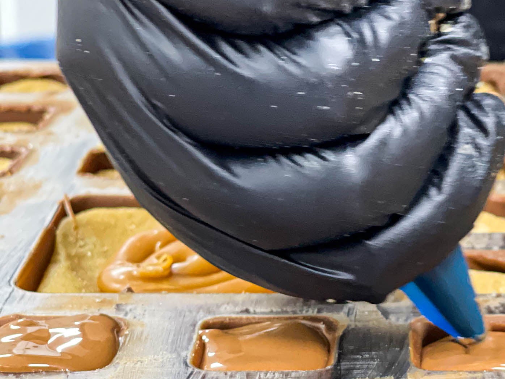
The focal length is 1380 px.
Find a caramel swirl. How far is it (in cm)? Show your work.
Position in the image: (166, 268)
Edge pixels: (111, 261), (270, 290)
Apparent span = sqrt((270 - 111)**2 + (290 - 261)**2) = 162 px
Physical span ~ 4.0 cm
Depth = focal length * physical span / apparent span = 1380 * 4.0 / 162 = 34.1 cm
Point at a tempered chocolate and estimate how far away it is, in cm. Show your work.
Position in the image: (265, 347)
Edge pixels: (202, 350), (329, 344)
Apparent span = sqrt((329 - 202)**2 + (350 - 344)**2) = 127 px
Physical span ~ 2.9 cm
Depth = focal length * physical span / apparent span = 1380 * 2.9 / 127 = 31.5 cm
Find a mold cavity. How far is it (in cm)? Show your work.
Position in the image: (115, 253)
Edge pixels: (38, 241), (267, 290)
Apparent span = sqrt((267 - 38)**2 + (290 - 241)**2) = 234 px
Physical span ~ 6.1 cm
Depth = focal length * physical span / apparent span = 1380 * 6.1 / 234 = 36.0 cm
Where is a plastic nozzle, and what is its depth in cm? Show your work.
Position in the image: (448, 298)
Edge pixels: (432, 270), (476, 339)
Apparent span = sqrt((476 - 432)**2 + (339 - 270)**2) = 82 px
Physical span ~ 1.8 cm
Depth = focal length * physical span / apparent span = 1380 * 1.8 / 82 = 30.3 cm
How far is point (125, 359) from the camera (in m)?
0.31
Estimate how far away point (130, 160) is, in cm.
27.0
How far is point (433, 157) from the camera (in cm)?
27.5
